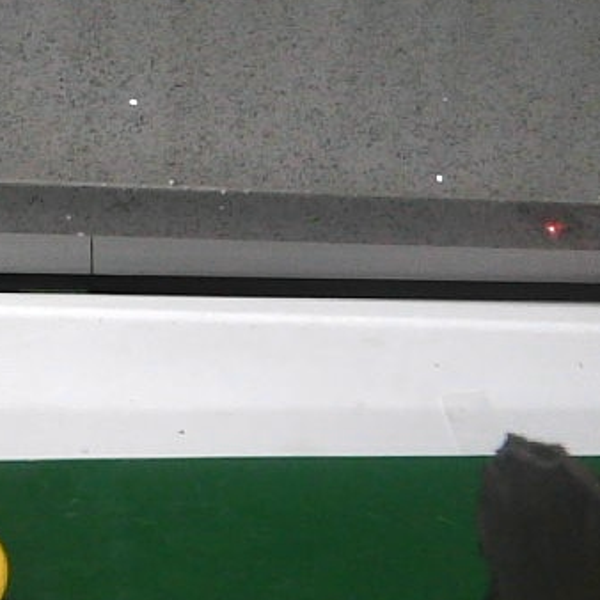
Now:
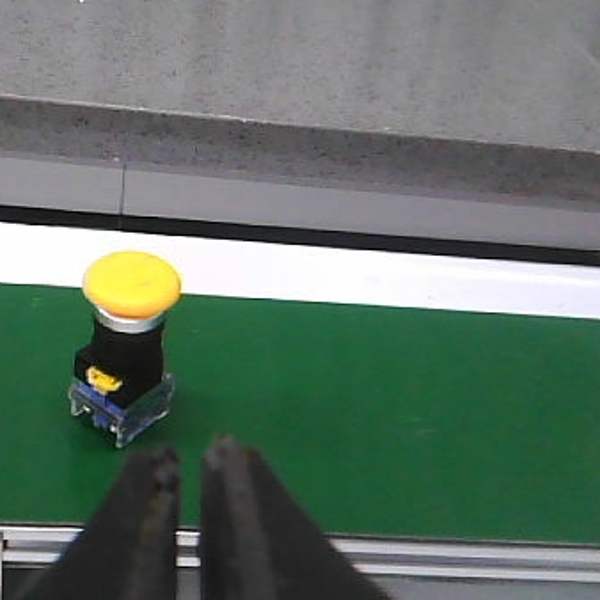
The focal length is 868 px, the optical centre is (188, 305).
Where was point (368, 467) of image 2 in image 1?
out of view
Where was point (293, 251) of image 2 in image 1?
[285, 312]
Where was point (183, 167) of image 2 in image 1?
[157, 236]
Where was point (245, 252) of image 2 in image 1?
[231, 319]
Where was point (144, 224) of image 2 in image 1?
[119, 284]
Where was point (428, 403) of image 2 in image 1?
out of view
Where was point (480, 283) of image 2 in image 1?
[493, 343]
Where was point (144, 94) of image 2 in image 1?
[107, 160]
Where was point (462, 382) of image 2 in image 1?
[469, 570]
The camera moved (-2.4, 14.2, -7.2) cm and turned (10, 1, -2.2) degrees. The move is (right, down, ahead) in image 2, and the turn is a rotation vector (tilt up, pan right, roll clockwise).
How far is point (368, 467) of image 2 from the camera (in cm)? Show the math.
Same point in image 1: out of view, so can't triangulate
Depth ≈ 36.8 cm
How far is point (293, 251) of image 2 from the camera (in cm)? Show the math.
Same point in image 1: (285, 312)
Lens distortion: small
With the camera's turn undone = (285, 312) rotated by (-10, -1, 2.2) degrees = (268, 469)
Parallax in y = 469 − 251 = 218 px
Pixels from centre = 469 − 305 = 164 px
Depth = (focal length × move down − pixels from centre × move ahead) ÷ parallax = (868 × 14.2 − 164 × (-7.2)) ÷ 218 = (12325.6 − (-1180.8)) ÷ 218 = 13506.4 ÷ 218 = 62.0 cm
